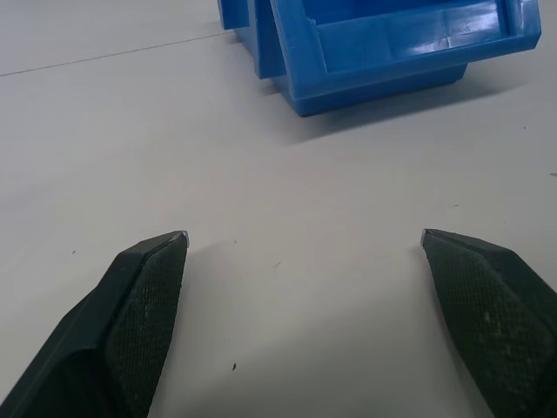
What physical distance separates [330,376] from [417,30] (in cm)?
13.9

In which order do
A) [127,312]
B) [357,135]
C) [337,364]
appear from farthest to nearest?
[357,135], [337,364], [127,312]

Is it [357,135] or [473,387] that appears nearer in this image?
[473,387]

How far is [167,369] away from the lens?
0.089 meters

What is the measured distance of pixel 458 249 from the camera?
81 millimetres

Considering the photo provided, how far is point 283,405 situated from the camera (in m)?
0.083

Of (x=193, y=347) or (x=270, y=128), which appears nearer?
(x=193, y=347)

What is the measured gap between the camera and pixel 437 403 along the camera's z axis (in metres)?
0.082

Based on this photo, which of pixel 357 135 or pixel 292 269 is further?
pixel 357 135

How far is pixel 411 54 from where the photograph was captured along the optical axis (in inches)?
5.68

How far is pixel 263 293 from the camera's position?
104 mm

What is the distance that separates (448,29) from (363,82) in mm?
46

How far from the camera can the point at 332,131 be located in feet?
0.537

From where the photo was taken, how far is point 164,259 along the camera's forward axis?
0.082 metres

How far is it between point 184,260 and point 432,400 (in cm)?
7.3

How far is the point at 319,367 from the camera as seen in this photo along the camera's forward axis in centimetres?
8.9

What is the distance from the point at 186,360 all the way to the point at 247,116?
0.124 meters

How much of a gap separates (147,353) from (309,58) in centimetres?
11.5

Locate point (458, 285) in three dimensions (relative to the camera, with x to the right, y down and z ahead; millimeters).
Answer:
(43, 18, 82)

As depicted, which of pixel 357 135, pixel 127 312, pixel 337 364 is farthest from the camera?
pixel 357 135

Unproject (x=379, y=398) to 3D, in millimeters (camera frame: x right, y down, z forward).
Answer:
(25, 46, 83)

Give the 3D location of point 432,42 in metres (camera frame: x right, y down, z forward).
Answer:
(0.066, -0.072, 0.146)
